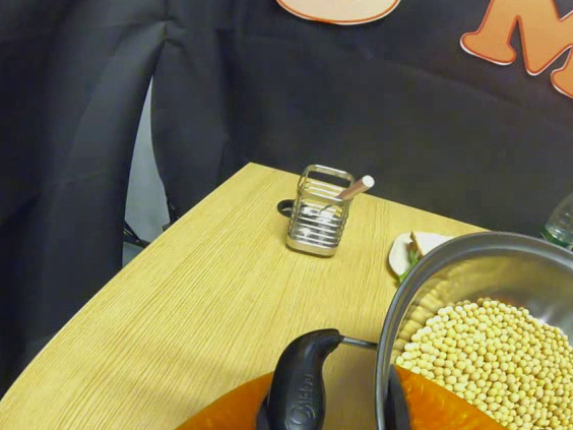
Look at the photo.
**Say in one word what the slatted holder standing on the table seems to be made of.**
metal

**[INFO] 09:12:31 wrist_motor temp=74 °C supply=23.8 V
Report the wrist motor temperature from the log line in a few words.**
74 °C

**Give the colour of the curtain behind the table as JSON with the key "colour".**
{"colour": "black"}

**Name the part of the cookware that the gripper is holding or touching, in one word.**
handle

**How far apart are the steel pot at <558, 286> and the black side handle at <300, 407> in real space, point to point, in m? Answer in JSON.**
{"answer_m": 0.23}

